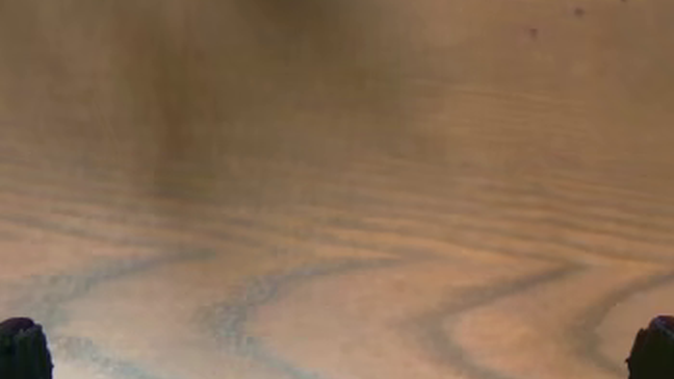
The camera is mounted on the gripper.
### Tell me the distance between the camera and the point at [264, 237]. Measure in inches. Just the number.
13.2

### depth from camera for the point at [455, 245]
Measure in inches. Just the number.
14.2

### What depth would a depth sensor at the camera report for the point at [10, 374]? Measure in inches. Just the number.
3.5

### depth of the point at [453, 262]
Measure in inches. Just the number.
14.1

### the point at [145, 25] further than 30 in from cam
no

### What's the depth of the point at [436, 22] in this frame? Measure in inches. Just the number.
14.7

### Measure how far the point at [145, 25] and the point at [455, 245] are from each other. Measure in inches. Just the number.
8.3

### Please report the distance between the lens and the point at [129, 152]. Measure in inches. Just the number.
12.8

